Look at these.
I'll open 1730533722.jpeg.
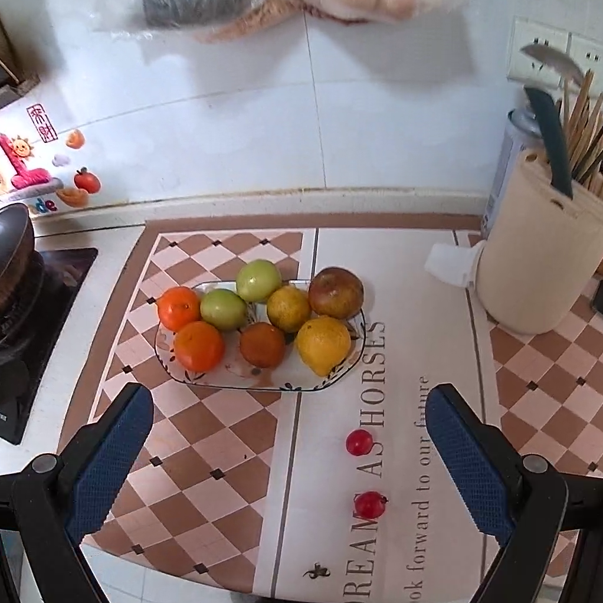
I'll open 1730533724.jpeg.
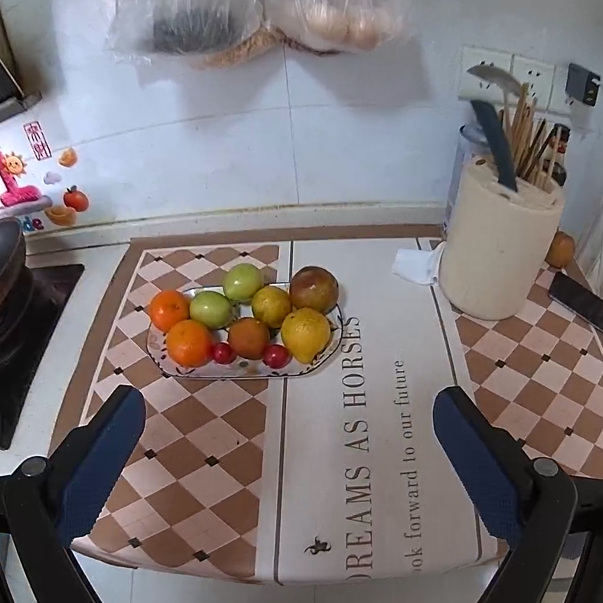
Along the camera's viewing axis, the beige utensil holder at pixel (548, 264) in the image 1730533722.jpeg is 0.325 metres out.
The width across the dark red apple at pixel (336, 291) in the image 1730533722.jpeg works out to 0.065 metres.
